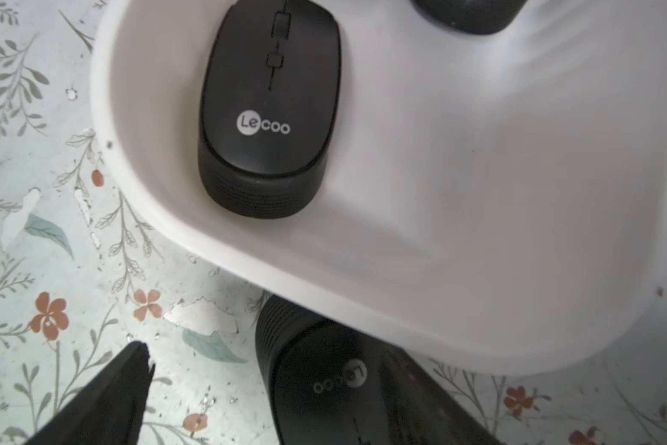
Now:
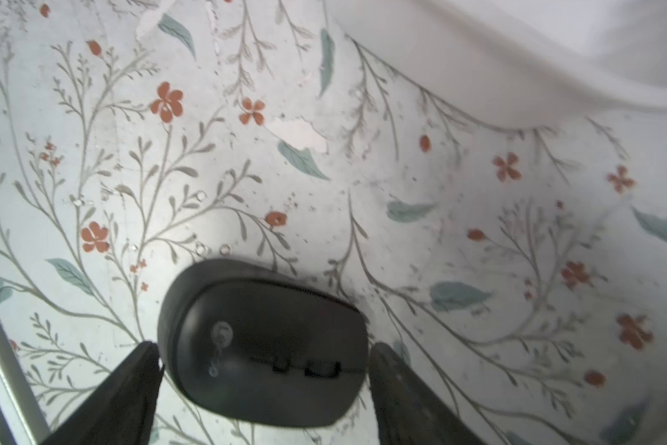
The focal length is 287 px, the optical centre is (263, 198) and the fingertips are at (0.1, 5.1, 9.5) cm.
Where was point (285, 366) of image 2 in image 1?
out of view
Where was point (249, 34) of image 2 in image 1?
[129, 217]
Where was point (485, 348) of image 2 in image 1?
out of view
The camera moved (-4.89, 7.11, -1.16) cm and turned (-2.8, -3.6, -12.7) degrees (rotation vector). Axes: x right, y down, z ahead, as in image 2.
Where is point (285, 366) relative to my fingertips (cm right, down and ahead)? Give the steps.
In image 1: out of view, so can't triangulate
Estimated depth ≈ 11.9 cm
Right of the camera ≈ 0.9 cm
Down from the camera ≈ 6.5 cm
Offset = (right, down, depth) - fingertips = (0.9, 6.5, 11.9) - (0.1, 5.1, 9.5) = (0.8, 1.4, 2.4) cm
Is that point where the fingertips would close? no
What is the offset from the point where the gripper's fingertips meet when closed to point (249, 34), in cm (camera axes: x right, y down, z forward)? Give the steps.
In image 1: (129, 217)
Lens distortion: small, but non-square pixels can throw off triangulation
Estimated depth ≈ 15.5 cm
Right of the camera ≈ -0.8 cm
Down from the camera ≈ -8.3 cm
Offset = (right, down, depth) - fingertips = (-0.8, -8.3, 15.5) - (0.1, 5.1, 9.5) = (-0.9, -13.4, 6.0) cm
Is that point where the fingertips would close? no
